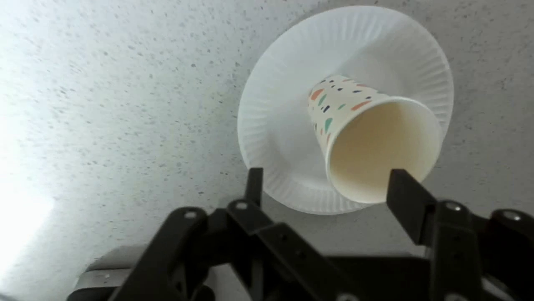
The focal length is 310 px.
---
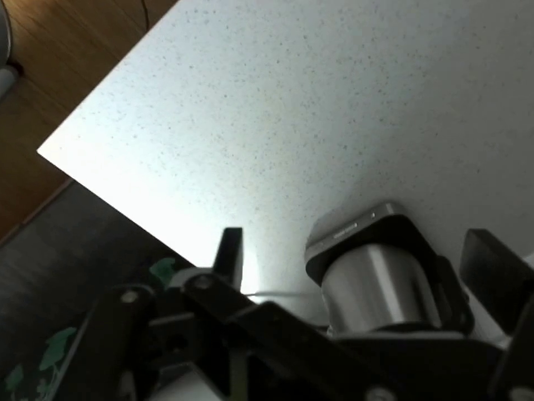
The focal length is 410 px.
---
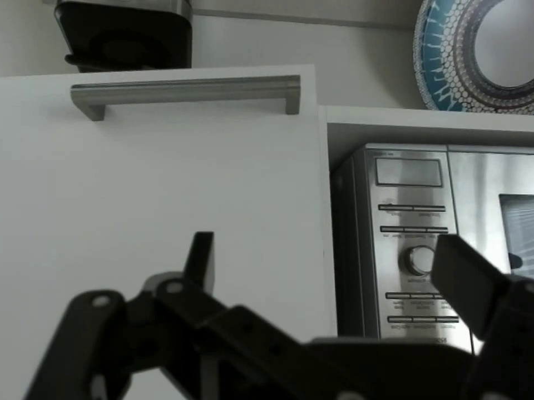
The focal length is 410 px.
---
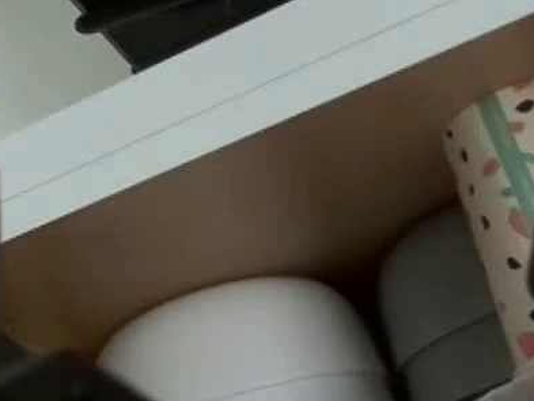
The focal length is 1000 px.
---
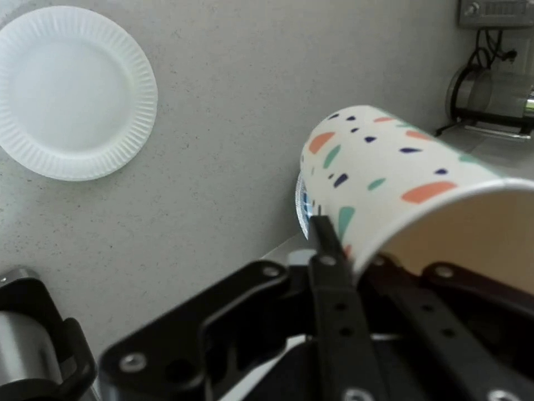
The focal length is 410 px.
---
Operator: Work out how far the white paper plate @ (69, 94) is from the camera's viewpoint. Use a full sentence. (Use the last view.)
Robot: In camera coordinates, the white paper plate @ (69, 94) has a depth of 54 centimeters.
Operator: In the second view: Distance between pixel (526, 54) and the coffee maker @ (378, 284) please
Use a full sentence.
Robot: The distance of pixel (526, 54) from the coffee maker @ (378, 284) is about 32 centimeters.
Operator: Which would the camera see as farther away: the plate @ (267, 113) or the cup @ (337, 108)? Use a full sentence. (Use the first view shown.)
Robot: Of the plate @ (267, 113) and the cup @ (337, 108), the more remote from the camera is the plate.
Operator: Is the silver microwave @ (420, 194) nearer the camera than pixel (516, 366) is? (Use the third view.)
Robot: No.
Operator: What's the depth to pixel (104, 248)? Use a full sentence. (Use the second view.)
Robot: Seen from the camera, pixel (104, 248) lies at a depth of 113 centimeters.
